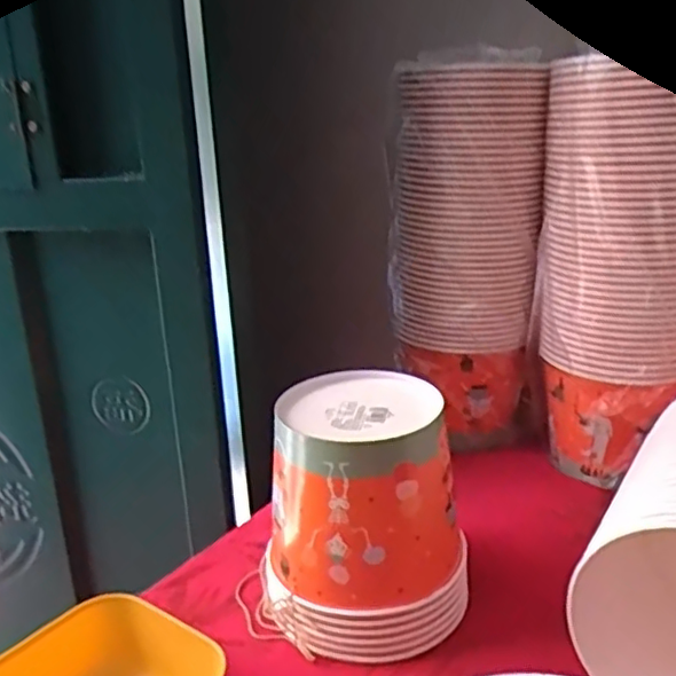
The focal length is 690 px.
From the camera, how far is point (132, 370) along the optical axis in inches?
31.16

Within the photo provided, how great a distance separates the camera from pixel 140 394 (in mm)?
766

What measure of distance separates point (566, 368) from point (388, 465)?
11.31 inches

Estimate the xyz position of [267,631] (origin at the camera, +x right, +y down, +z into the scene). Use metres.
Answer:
(-0.056, 0.236, 0.556)

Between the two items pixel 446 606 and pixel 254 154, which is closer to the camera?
pixel 446 606

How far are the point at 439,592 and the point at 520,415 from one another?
346 mm

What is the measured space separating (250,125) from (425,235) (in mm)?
222

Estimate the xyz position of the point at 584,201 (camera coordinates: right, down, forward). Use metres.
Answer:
(0.231, -0.128, 0.645)

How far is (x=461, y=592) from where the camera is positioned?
557 mm

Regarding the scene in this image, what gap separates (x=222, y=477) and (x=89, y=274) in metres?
0.276

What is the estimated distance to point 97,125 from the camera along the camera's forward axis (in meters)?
0.693

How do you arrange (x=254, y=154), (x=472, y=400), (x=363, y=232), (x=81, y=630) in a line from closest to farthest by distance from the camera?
(x=81, y=630) → (x=254, y=154) → (x=472, y=400) → (x=363, y=232)

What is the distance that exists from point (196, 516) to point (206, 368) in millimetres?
180

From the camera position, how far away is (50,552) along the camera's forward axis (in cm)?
86.9

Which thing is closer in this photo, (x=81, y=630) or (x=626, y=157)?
(x=81, y=630)

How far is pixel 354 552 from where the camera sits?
50.4 centimetres

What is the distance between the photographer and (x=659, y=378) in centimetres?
66.3

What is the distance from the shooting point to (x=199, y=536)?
0.783 meters

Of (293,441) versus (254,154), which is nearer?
(293,441)

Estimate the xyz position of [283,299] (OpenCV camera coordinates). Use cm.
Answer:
(-6.5, -4.6, 82.8)

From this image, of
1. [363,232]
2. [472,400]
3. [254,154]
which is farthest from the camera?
[363,232]

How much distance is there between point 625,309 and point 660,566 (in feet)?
0.908

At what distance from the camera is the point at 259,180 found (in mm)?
753
